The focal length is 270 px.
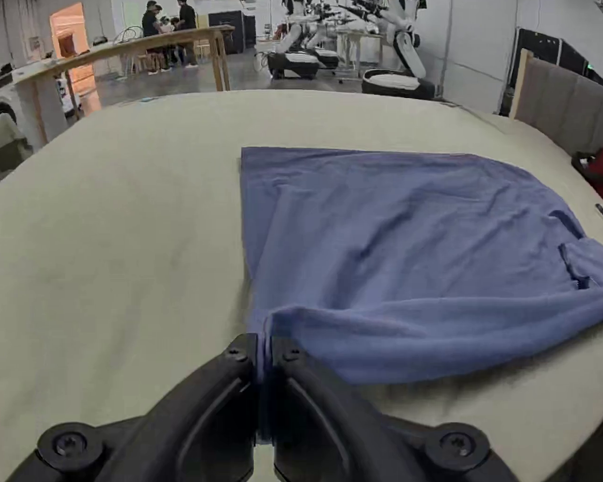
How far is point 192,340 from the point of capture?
204mm

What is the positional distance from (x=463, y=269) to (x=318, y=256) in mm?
146

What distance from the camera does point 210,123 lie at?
1.966 feet

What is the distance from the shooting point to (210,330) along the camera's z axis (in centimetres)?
21.3

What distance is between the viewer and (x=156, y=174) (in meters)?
0.405

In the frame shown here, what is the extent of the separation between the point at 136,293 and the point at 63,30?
8.131 meters

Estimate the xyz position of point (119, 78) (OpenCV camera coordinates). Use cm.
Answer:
(-410.9, -376.9, 443.6)

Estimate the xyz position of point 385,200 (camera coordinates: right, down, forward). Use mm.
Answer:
(104, -48, 319)

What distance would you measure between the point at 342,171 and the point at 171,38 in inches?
64.08

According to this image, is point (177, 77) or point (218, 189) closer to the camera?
point (218, 189)

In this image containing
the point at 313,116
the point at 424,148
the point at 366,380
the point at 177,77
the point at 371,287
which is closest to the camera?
the point at 366,380

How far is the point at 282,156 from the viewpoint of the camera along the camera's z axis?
0.433 meters

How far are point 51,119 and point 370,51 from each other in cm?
478.9

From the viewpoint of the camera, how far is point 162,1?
14.445 ft

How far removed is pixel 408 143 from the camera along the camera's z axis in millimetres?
549

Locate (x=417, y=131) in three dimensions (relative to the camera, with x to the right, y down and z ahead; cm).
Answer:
(30.8, -27.5, 62.3)

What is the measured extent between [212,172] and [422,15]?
13.578ft

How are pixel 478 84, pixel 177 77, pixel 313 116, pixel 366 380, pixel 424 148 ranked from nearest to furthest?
pixel 366 380, pixel 424 148, pixel 313 116, pixel 478 84, pixel 177 77

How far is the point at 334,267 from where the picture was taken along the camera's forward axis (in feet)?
0.770

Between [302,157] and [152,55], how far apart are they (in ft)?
20.578

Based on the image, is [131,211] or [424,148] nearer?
[131,211]

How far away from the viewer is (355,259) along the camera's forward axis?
0.244 m

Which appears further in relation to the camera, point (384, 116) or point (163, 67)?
point (163, 67)
